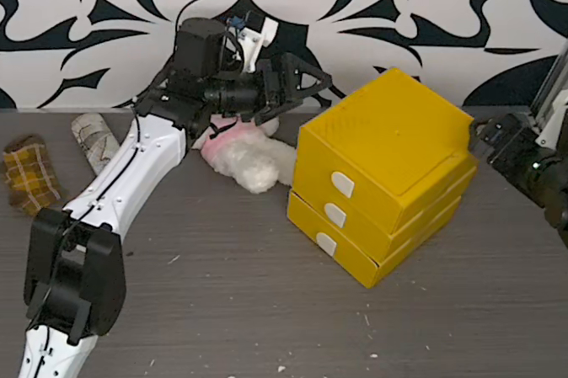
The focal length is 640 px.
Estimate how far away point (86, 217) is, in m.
0.649
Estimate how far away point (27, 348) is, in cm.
66.7
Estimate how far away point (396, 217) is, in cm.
85.0
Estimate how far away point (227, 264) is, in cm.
102.6
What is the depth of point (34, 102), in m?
1.252
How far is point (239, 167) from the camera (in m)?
1.014
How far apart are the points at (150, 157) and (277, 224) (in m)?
0.403
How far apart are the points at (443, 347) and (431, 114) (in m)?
0.341
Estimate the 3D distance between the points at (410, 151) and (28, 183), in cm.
63.2
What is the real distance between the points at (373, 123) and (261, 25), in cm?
21.2
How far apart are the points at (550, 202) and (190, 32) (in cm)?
45.2
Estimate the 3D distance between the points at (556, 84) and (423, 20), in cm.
30.0
